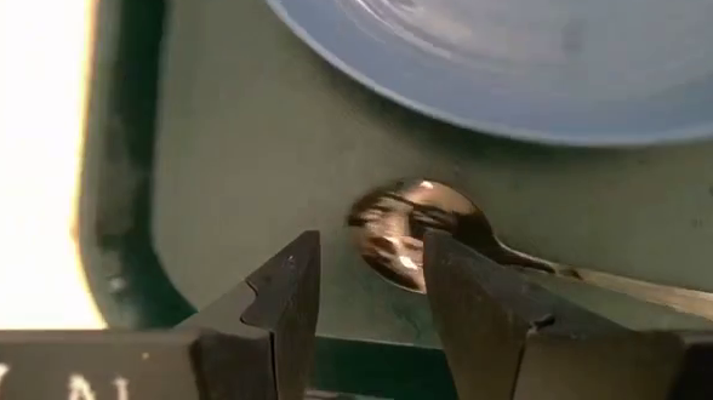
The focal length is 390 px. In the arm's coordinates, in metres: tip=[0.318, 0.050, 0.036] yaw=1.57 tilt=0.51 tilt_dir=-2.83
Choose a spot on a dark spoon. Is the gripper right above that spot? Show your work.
Dark spoon: pixel (403, 224)
Spot straight below the gripper: (385, 249)
Offset right in the image ~ 0.007 m
Offset up in the image ~ 0.009 m
Image right, in the arm's axes = (cos(yaw), sin(yaw)) = (cos(1.57), sin(1.57)) = (0.001, 1.000)
Image up, in the arm's axes = (-sin(yaw), cos(yaw)) = (-1.000, 0.001)
Move = offset right * image right + offset up * image up = 0.007 * (0.001, 1.000) + 0.009 * (-1.000, 0.001) = (-0.009, 0.007) m
New position = tip + move = (0.318, 0.050) + (-0.009, 0.007) = (0.309, 0.057) m
Distance to move = sqrt((-0.009)**2 + 0.007**2) = 0.011 m
Lined up (within 0.02 m)? 0.011 < 0.02, so yes
